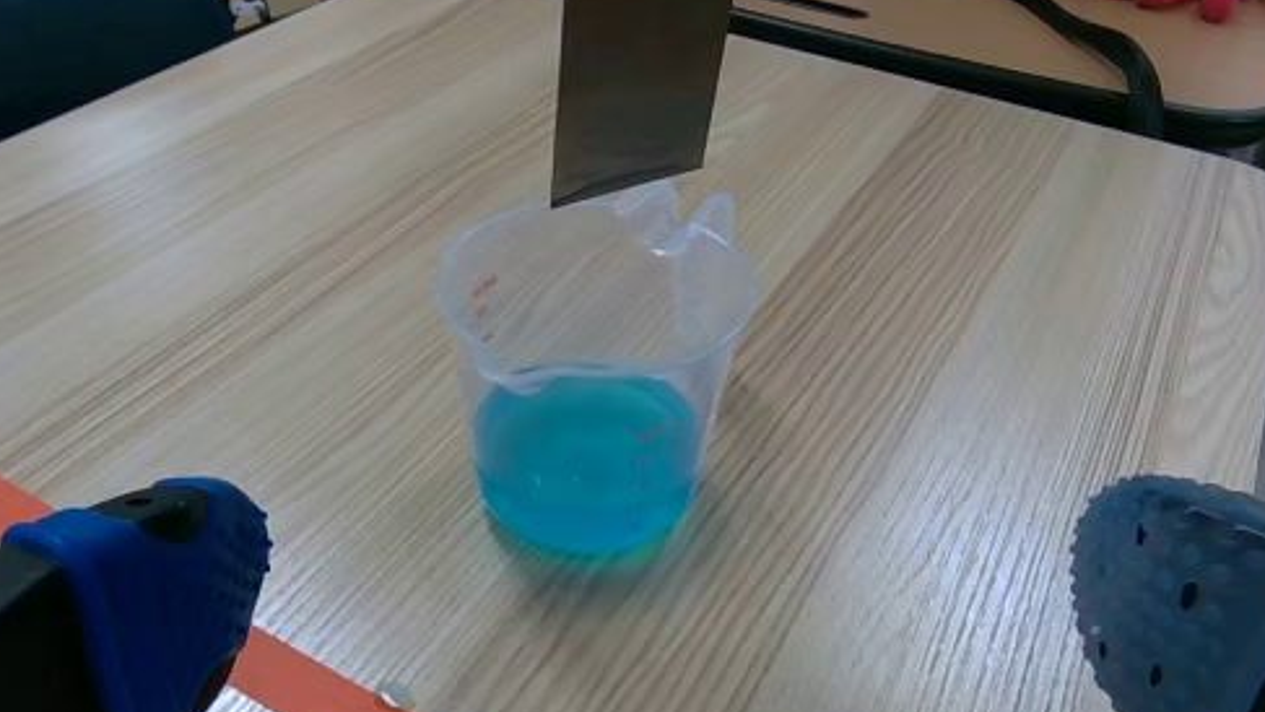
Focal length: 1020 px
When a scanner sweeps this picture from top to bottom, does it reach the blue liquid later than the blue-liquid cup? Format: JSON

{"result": "yes"}

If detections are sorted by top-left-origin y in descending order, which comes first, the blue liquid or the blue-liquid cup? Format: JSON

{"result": "the blue liquid"}

